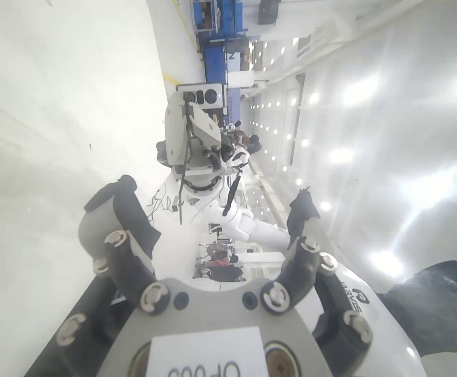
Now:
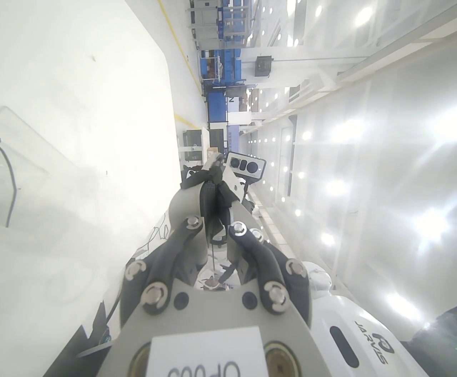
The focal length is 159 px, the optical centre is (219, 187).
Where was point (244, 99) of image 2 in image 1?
[246, 55]
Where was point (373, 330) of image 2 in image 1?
[354, 286]
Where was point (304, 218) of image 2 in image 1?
[304, 187]
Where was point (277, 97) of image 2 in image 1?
[283, 51]
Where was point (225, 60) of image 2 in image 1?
[224, 4]
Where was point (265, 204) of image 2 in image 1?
[266, 174]
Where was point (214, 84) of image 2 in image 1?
[210, 37]
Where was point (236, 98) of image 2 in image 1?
[237, 54]
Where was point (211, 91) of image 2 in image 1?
[208, 45]
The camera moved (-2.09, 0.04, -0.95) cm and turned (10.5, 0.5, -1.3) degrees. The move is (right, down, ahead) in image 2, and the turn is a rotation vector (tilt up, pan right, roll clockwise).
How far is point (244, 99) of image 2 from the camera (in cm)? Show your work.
Same point in image 1: (246, 55)
Lens distortion: small
Without the rotation = (246, 55) rotated by (-10.5, -0.5, 1.3) degrees = (244, 99)
Parallax in x = 244 - 244 = 0 px, too small to triangulate
Depth ≈ 618.9 cm
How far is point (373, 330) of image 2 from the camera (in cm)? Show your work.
Same point in image 1: (354, 286)
Lens distortion: small
Without the rotation = (354, 286) rotated by (-10.5, -0.5, 1.3) degrees = (369, 335)
Parallax in y = 335 - 330 = 5 px, too small to triangulate
Depth ≈ 35.3 cm
